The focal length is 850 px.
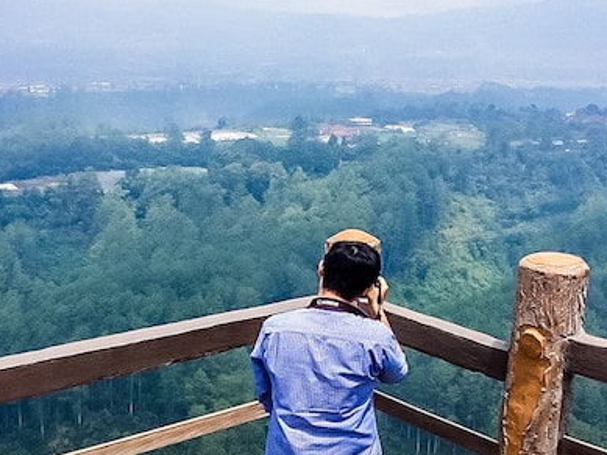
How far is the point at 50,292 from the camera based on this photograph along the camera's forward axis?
1336 inches

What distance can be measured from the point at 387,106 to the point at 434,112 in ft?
16.1

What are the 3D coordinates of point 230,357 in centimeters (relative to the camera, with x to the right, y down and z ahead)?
(-243, 432, 2807)

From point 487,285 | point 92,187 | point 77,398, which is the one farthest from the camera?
point 92,187

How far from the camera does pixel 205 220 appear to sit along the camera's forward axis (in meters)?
45.7

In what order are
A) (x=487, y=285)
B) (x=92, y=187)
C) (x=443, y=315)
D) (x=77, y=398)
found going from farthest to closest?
1. (x=92, y=187)
2. (x=487, y=285)
3. (x=443, y=315)
4. (x=77, y=398)

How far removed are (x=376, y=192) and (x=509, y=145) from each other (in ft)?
54.5

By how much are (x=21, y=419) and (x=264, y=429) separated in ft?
22.8

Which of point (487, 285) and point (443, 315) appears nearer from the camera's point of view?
point (443, 315)

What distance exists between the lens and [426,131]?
211 feet

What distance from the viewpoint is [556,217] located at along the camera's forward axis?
51.8 m

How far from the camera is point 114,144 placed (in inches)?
2287

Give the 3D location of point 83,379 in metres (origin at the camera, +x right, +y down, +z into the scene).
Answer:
(-0.56, 0.39, 2.16)

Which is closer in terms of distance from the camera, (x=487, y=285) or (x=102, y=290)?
(x=102, y=290)

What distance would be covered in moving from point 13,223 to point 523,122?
136ft

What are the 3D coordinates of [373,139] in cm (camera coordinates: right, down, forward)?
(485, -608, 5871)

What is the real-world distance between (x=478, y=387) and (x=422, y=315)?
80.3ft

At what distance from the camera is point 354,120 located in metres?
70.0

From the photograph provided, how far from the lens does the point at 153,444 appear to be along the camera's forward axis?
7.68 feet

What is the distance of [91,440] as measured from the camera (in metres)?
23.7

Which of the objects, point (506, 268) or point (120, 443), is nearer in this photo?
point (120, 443)

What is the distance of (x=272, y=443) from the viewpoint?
6.23 ft

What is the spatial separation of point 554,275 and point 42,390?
4.27 ft
